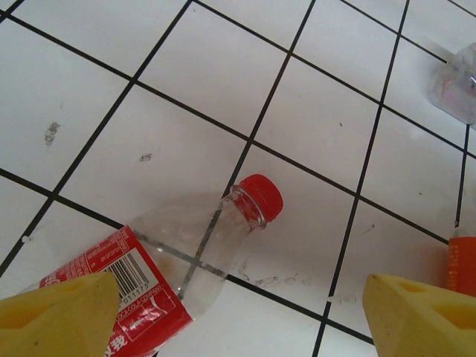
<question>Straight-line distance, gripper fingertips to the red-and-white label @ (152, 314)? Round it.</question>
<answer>about 6 centimeters</answer>
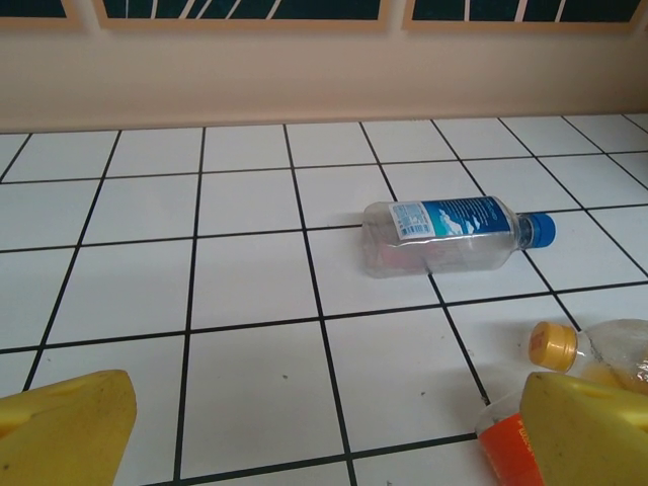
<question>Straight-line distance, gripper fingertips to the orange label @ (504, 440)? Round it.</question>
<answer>about 16 centimeters</answer>
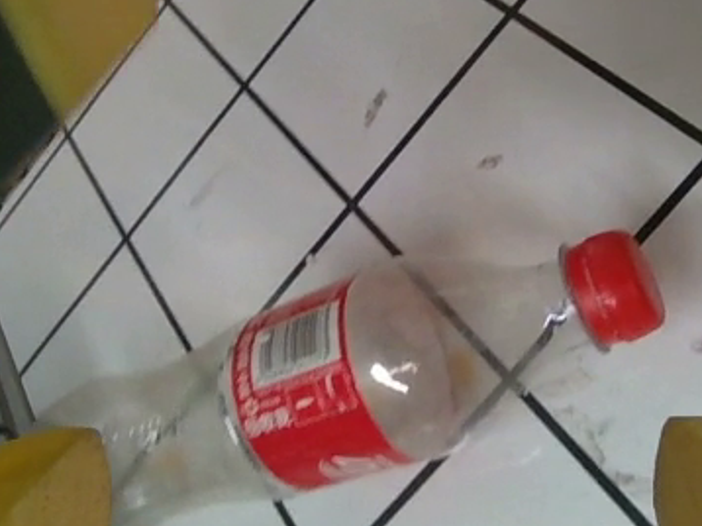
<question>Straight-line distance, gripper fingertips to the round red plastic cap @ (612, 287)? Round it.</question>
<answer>about 13 centimeters</answer>
